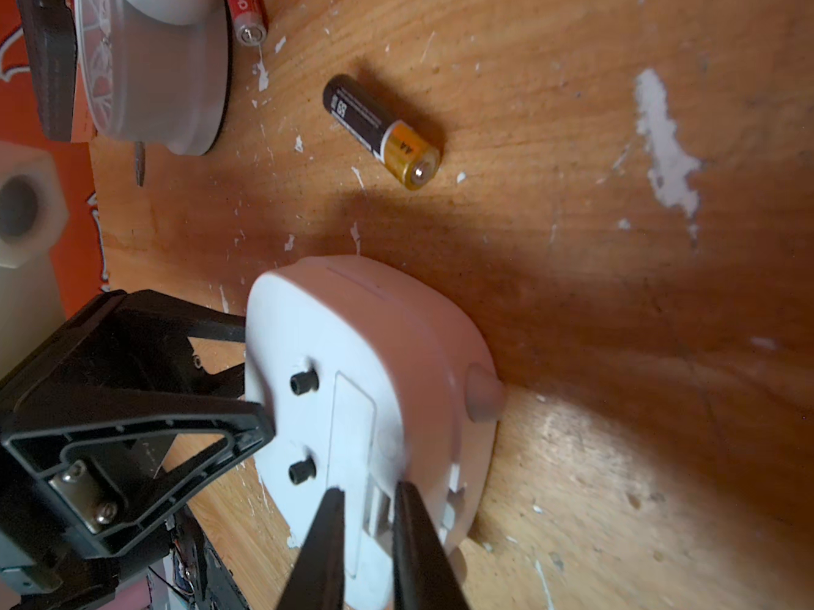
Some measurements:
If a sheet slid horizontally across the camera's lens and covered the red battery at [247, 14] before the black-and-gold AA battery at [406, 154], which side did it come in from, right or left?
left
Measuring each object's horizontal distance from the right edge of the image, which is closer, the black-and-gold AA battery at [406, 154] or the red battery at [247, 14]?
the black-and-gold AA battery
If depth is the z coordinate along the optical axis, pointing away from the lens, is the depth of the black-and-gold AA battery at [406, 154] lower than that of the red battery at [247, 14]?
yes
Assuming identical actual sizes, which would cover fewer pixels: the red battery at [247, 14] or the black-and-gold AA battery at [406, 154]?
the red battery
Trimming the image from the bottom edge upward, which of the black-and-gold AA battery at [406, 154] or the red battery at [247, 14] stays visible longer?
the red battery
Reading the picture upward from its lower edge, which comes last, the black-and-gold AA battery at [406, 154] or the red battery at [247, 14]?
the red battery
